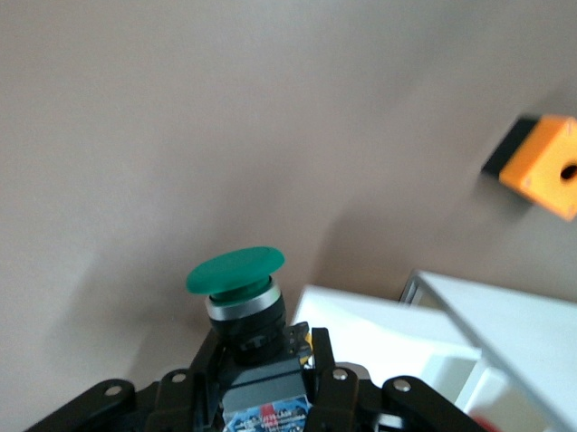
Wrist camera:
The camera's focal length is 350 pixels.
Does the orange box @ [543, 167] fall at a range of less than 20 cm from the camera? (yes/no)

No

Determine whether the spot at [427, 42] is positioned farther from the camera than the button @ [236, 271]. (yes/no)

Yes

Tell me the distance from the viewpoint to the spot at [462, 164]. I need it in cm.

38.1 cm

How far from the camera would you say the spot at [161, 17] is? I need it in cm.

30.4 cm

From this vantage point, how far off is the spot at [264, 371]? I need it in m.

0.129 m

